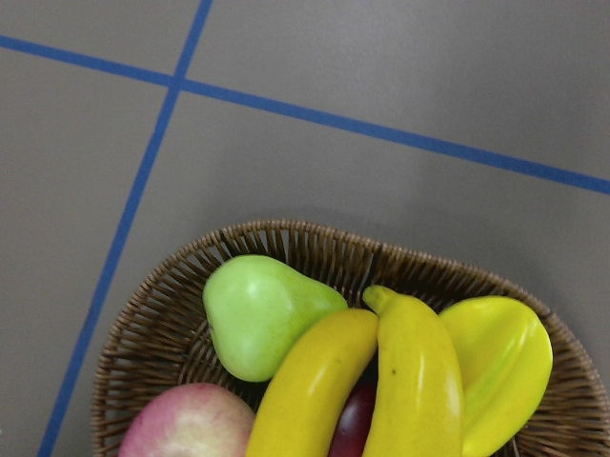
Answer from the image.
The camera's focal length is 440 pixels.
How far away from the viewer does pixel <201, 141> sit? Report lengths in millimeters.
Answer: 308 mm.
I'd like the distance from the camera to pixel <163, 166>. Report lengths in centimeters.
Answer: 30.9 cm.
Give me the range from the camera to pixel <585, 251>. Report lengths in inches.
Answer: 10.8 in.
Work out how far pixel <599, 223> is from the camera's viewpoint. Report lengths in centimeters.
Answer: 27.6 cm.
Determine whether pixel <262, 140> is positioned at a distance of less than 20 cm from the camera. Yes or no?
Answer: No.
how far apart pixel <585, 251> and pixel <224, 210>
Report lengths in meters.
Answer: 0.234 m.
